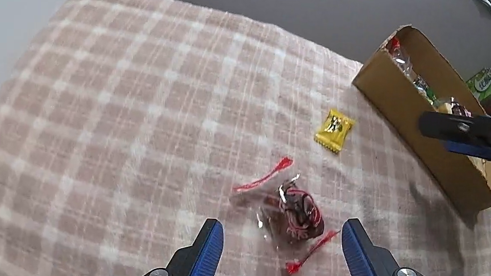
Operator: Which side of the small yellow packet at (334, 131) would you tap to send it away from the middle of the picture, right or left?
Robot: left
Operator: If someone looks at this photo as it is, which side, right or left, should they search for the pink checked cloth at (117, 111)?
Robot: left
